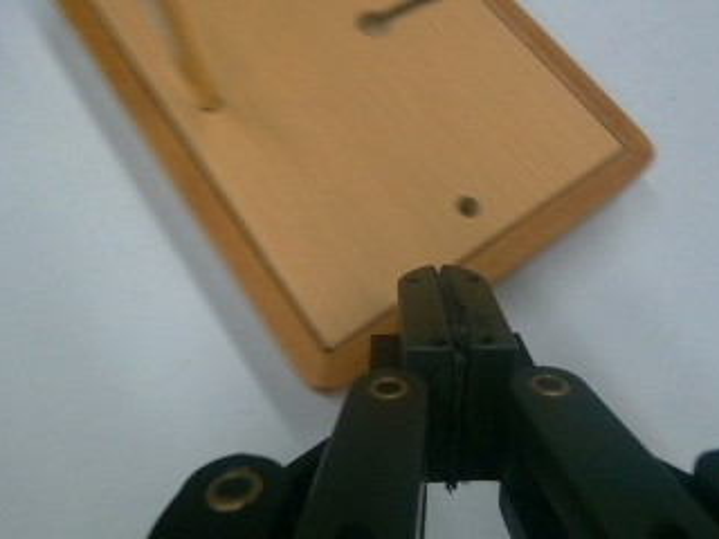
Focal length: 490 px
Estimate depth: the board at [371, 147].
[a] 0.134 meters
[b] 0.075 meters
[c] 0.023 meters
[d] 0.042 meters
a
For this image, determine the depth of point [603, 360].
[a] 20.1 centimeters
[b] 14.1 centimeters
b
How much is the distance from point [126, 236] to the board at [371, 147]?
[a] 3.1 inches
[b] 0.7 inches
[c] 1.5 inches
a
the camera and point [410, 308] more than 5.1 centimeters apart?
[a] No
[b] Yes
b
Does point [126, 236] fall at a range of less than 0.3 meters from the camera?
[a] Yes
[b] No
a
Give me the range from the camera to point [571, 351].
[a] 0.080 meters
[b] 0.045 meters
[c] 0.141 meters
c
